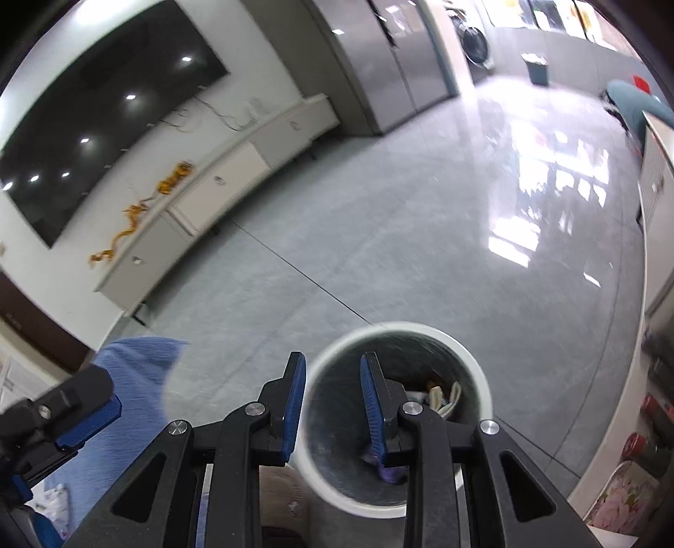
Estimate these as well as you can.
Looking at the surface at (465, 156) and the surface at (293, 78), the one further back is the surface at (293, 78).
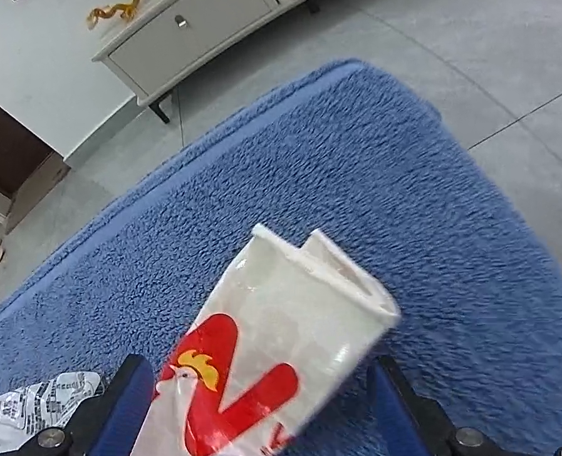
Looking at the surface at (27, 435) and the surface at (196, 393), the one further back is the surface at (27, 435).
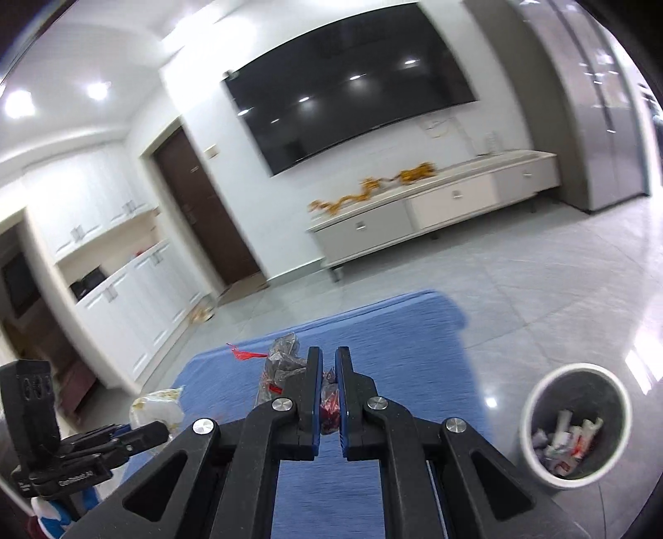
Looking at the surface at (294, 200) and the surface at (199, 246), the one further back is the surface at (199, 246).
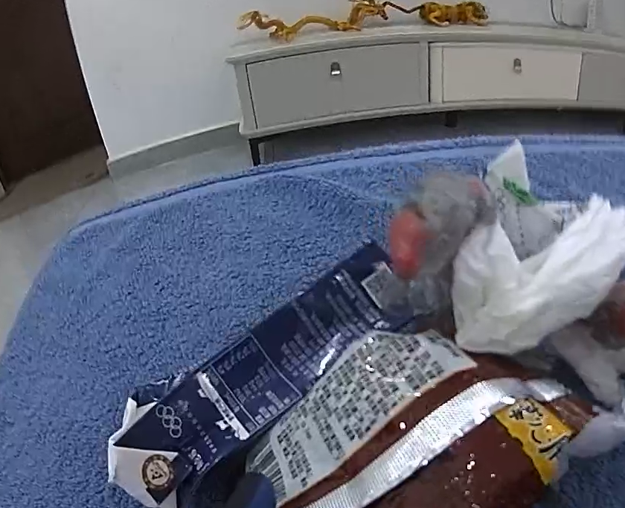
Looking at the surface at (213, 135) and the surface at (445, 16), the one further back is the surface at (213, 135).
